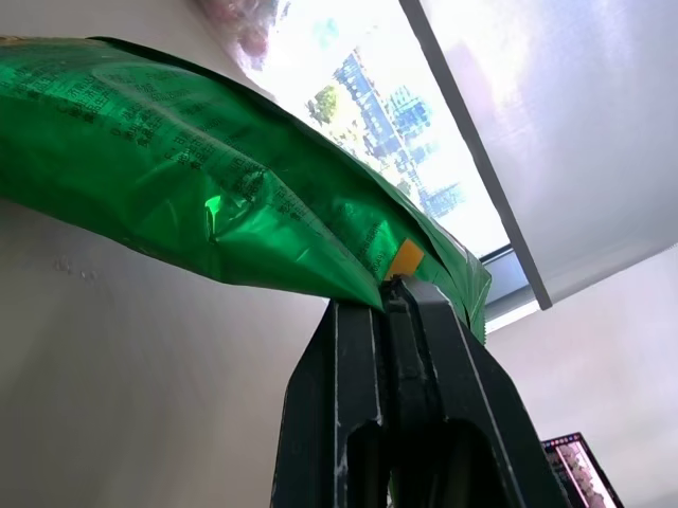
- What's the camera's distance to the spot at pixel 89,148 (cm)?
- It's about 8.2 cm away.
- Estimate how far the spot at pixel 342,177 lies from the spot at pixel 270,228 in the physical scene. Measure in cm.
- Around 4.2 cm.
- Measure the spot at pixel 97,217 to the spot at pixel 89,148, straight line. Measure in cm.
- Around 1.4 cm.
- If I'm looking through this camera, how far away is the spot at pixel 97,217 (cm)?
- Estimated at 8.3 cm.
